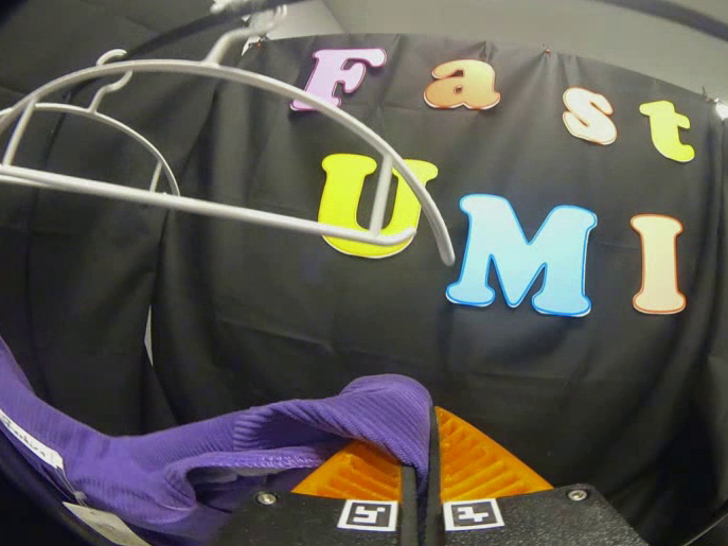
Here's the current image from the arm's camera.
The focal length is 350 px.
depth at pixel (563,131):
29.6 in
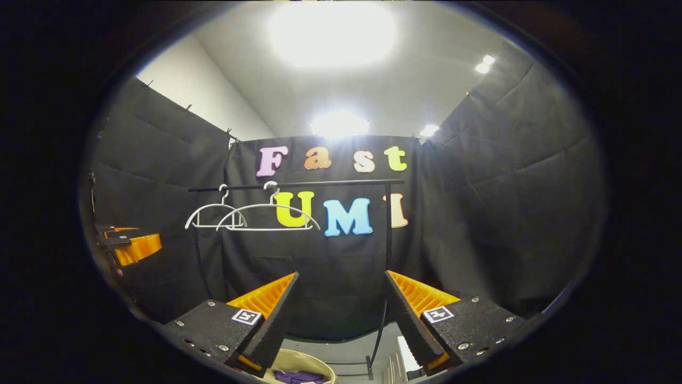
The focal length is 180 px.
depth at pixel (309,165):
54.8 in
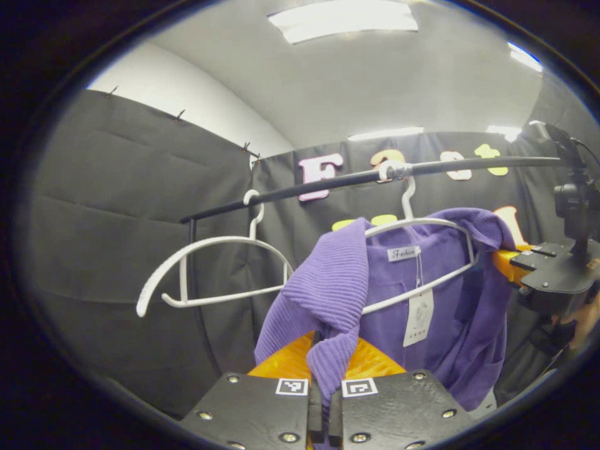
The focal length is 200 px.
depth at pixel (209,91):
54.7 in
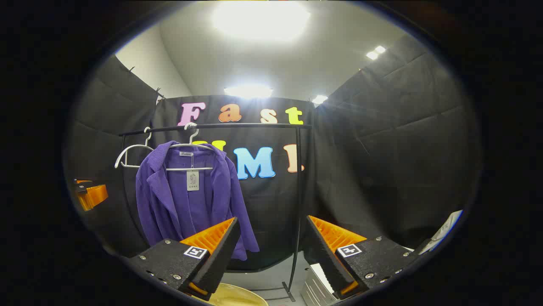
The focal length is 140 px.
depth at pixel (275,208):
44.8 in
